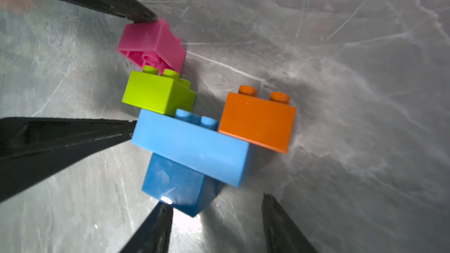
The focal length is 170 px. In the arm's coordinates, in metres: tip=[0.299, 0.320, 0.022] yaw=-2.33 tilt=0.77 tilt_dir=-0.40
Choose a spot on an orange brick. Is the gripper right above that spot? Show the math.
Orange brick: at (256, 119)
Spot straight below the gripper: (213, 204)
Offset right in the image ≈ 0.026 m
Offset up in the image ≈ 0.039 m
Image right, in the arm's axes = (cos(yaw), sin(yaw)) = (cos(-2.33), sin(-2.33)) = (-0.688, -0.725)
Image up, in the arm's axes = (-sin(yaw), cos(yaw)) = (0.725, -0.688)
Move = offset right * image right + offset up * image up = 0.026 * (-0.688, -0.725) + 0.039 * (0.725, -0.688) = (0.010, -0.046) m
New position = tip + move = (0.299, 0.320) + (0.010, -0.046) = (0.309, 0.274) m
Distance to move = sqrt(0.010^2 + (-0.046)^2) = 0.047 m
Lined up (within 0.02 m)? 0.047 >= 0.02, so no
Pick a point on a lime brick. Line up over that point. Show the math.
Lime brick: at (161, 94)
Spot straight below the gripper: (213, 204)
Offset right in the image ≈ -0.022 m
Offset up in the image ≈ 0.054 m
Image right, in the arm's axes = (cos(yaw), sin(yaw)) = (cos(-2.33), sin(-2.33)) = (-0.688, -0.725)
Image up, in the arm's axes = (-sin(yaw), cos(yaw)) = (0.725, -0.688)
Move = offset right * image right + offset up * image up = -0.022 * (-0.688, -0.725) + 0.054 * (0.725, -0.688) = (0.054, -0.021) m
New position = tip + move = (0.299, 0.320) + (0.054, -0.021) = (0.353, 0.299) m
Distance to move = sqrt(0.054^2 + (-0.021)^2) = 0.058 m
Already lined up (within 0.02 m)? 0.058 >= 0.02, so no
